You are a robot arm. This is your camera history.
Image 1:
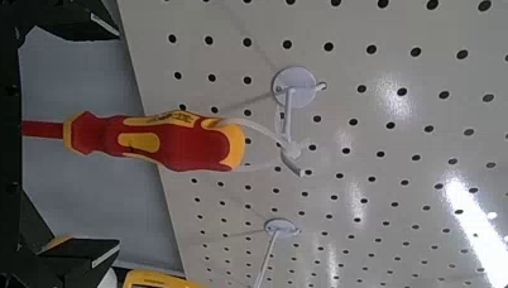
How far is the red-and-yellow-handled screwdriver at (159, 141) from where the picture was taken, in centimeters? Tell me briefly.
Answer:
13.7 centimetres from the camera.
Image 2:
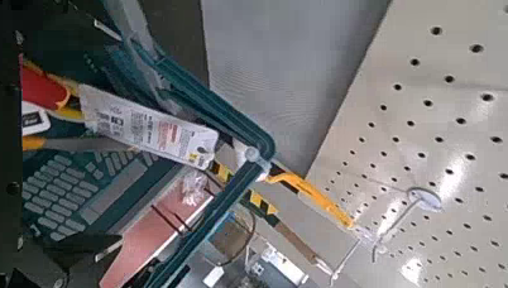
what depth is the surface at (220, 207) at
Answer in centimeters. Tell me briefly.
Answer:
Maybe 15.7 centimetres.
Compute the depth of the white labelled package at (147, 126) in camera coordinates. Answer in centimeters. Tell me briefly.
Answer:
Somewhere near 27.8 centimetres.
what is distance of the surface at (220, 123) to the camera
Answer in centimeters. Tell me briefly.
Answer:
Close to 19.6 centimetres.
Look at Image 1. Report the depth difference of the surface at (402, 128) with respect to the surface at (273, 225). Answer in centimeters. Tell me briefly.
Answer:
I'd say -9.0 centimetres.
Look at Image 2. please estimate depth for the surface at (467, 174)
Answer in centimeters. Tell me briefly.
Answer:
26.2 centimetres, roughly.
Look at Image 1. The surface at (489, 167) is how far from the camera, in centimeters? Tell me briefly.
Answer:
22.6 centimetres or so.
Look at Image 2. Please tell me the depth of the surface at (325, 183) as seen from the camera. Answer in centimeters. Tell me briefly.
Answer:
Somewhere near 43.9 centimetres.
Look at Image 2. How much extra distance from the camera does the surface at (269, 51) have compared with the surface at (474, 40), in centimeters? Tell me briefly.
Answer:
Roughly 18.1 centimetres farther from the camera.
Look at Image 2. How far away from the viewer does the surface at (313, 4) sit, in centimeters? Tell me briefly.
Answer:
Roughly 28.6 centimetres from the viewpoint.
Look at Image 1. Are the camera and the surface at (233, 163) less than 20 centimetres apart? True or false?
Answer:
true
